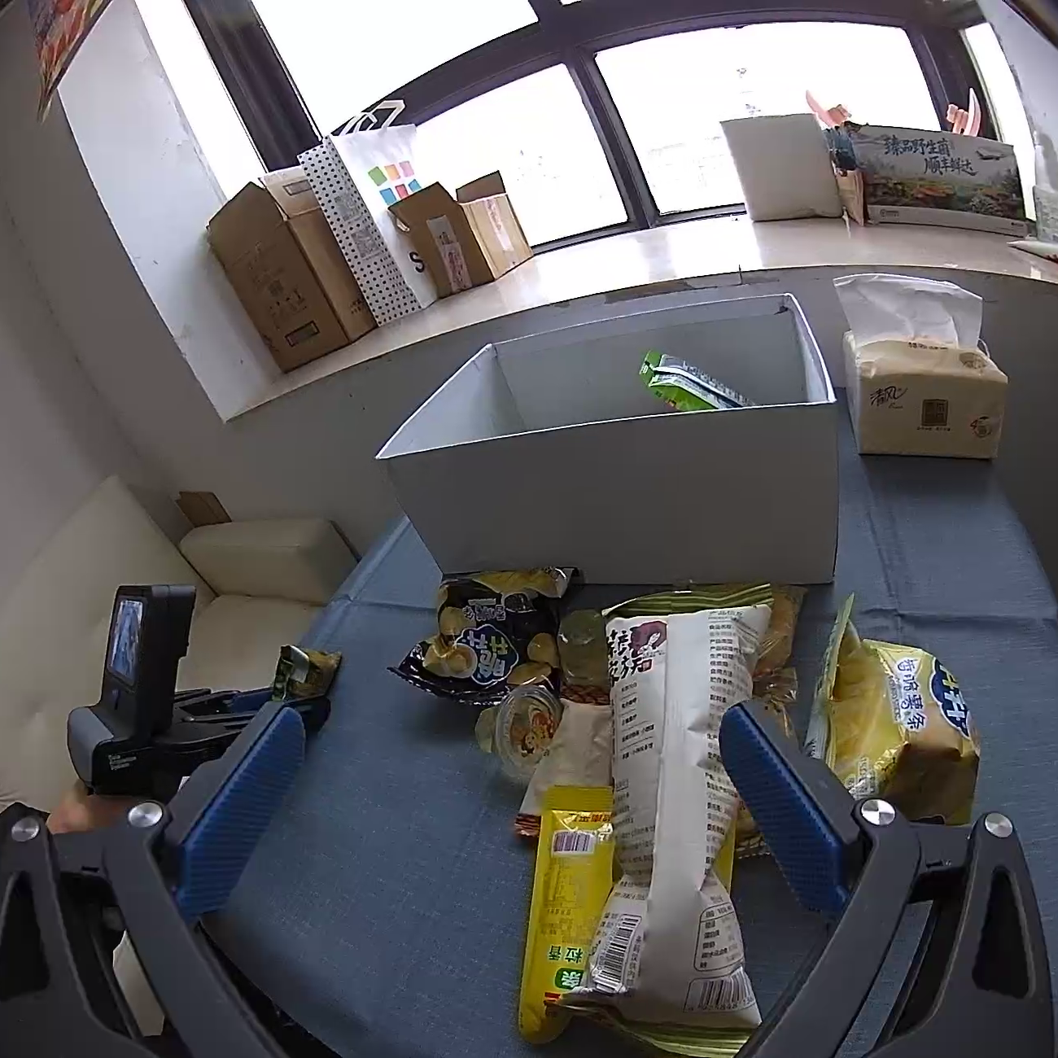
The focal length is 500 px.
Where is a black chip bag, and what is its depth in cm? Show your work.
Pixel: (496, 640)
Edge pixels: (469, 702), (488, 571)
Span in pixels = sqrt((488 - 469)^2 + (702 - 571)^2) = 132 px
Actual span ≈ 8.6 cm
Distance from the camera = focal length * actual span / span in pixels = 500 * 8.6 / 132 = 32.6 cm
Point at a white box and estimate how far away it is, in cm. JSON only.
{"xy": [545, 453], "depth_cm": 27.4}
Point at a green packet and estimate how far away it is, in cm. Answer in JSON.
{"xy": [685, 387], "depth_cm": 31.8}
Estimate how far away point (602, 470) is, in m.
0.267
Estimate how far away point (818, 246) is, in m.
0.386
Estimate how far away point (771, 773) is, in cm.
8.2
